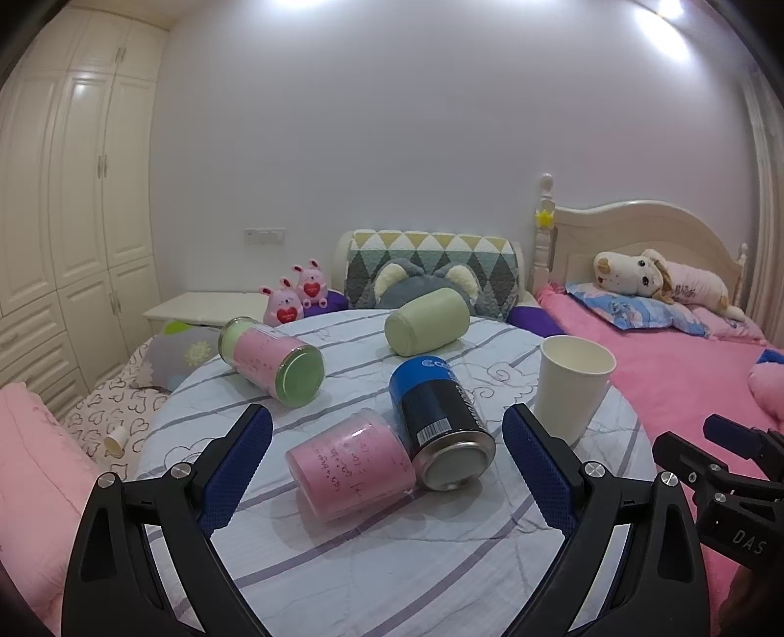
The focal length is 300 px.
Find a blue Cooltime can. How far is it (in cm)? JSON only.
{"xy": [450, 445], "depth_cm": 17.9}
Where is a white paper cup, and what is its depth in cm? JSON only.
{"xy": [573, 399], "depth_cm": 20.0}
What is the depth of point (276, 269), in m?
1.42
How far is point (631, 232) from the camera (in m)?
1.00
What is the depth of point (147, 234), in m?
1.44
